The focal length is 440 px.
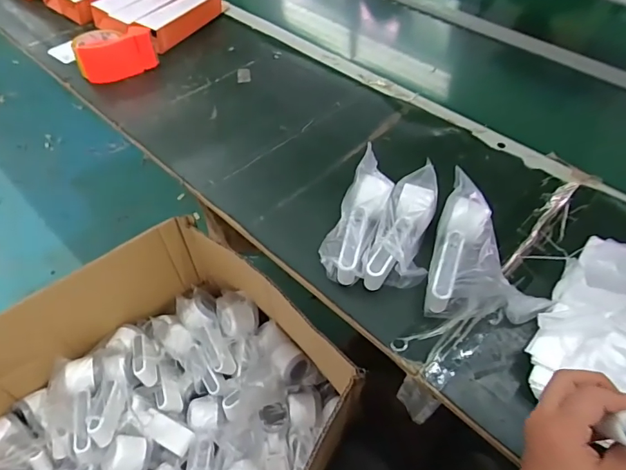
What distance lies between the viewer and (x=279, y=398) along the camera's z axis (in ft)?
2.520

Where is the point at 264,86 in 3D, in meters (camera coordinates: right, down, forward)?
(-0.095, -0.288, 0.867)

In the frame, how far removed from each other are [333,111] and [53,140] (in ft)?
5.164

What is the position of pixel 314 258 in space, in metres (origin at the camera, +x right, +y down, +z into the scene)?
(0.002, 0.032, 0.602)

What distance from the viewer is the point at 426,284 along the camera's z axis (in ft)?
1.823

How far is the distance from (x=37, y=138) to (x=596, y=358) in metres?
2.131

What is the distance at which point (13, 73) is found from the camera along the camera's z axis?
2.202m

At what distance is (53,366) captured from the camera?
0.789 meters

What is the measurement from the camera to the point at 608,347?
47.4 cm

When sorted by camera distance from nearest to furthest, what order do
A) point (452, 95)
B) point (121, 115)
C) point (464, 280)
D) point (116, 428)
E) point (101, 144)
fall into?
point (464, 280) < point (116, 428) < point (121, 115) < point (101, 144) < point (452, 95)

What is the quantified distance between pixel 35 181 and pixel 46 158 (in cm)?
13.0

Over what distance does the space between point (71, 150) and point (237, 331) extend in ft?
4.811

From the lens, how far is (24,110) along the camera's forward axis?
2013 mm

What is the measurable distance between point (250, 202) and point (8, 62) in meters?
2.290

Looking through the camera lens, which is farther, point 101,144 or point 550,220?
point 101,144

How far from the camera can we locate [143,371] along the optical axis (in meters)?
0.743

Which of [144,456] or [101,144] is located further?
[101,144]

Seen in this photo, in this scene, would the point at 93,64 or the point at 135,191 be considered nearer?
the point at 93,64

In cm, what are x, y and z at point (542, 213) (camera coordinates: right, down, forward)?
(33.0, -3.1, 63.9)

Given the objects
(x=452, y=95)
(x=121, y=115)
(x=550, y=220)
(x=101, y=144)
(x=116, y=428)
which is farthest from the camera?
(x=452, y=95)

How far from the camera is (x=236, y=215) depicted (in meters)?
0.657

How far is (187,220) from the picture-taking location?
803 millimetres

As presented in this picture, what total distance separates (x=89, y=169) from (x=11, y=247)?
40.9cm
